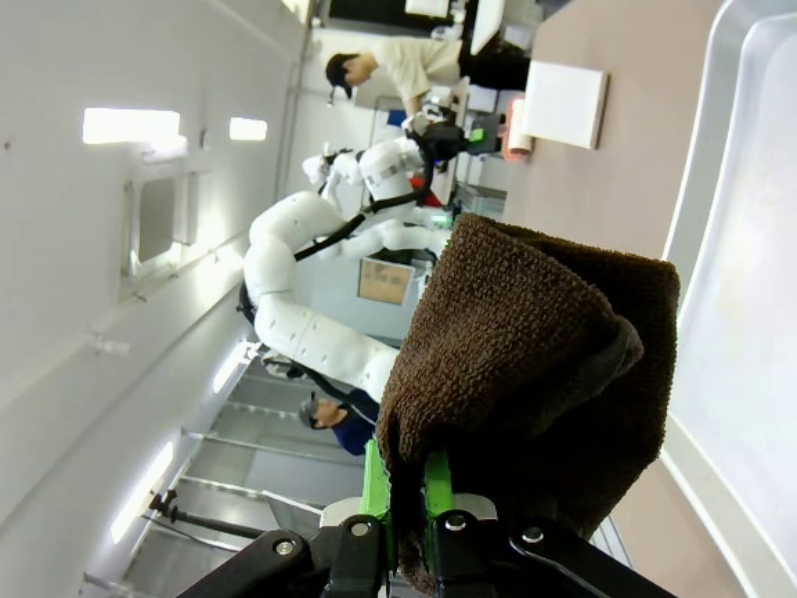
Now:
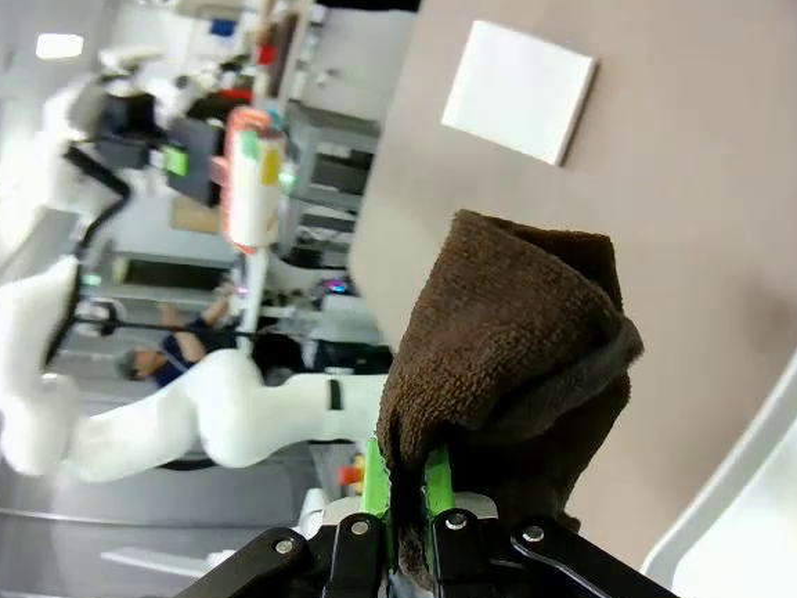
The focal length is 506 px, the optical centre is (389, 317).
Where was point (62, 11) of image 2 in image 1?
[248, 98]
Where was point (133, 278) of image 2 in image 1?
hidden
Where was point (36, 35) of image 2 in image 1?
[227, 118]
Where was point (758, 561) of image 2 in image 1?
[702, 338]
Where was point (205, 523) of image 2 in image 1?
hidden
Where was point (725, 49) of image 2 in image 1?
[658, 35]
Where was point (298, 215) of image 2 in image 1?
hidden
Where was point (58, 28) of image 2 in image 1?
[244, 111]
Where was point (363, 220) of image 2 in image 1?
hidden
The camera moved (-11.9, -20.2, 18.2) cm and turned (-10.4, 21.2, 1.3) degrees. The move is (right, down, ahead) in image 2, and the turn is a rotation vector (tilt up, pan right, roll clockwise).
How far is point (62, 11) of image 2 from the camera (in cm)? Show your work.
Match in image 1: (248, 98)
Lens distortion: too large to triangulate
Depth by eye ≈ 273.7 cm
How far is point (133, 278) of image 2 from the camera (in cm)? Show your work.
Match in image 1: hidden, so can't triangulate
Depth by eye ≈ 501.4 cm
